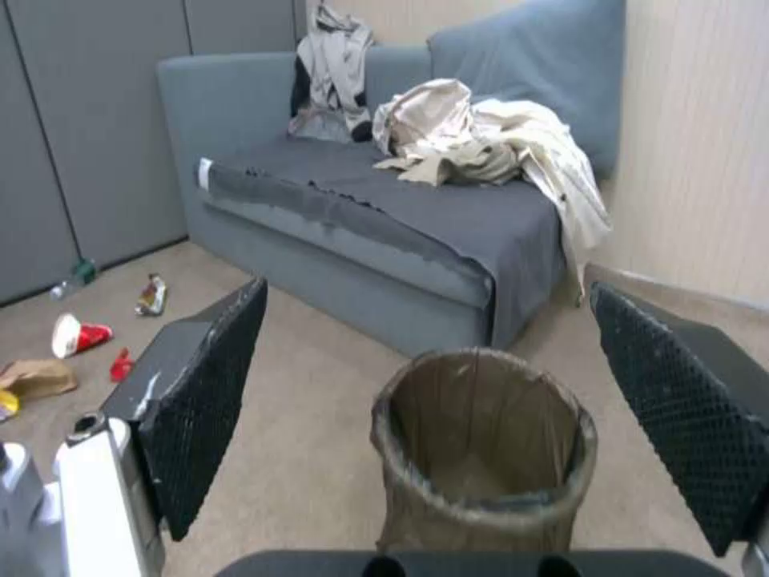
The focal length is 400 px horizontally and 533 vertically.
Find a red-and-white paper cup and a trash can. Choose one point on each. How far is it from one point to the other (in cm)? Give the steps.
Red-and-white paper cup: pixel (73, 335), depth ~ 107.5 cm
Trash can: pixel (487, 445), depth ~ 59.3 cm
Gap in the image plane ~ 101.5 cm
Depth gap = 107.5 - 59.3 = 48.2 cm
Straight-line distance = sqrt(gap in the image plane**2 + depth gap**2) = sqrt(101.5**2 + 48.2**2) = 112.4 cm
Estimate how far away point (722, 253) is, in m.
1.167
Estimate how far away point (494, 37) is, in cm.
125.6
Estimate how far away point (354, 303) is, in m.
1.103
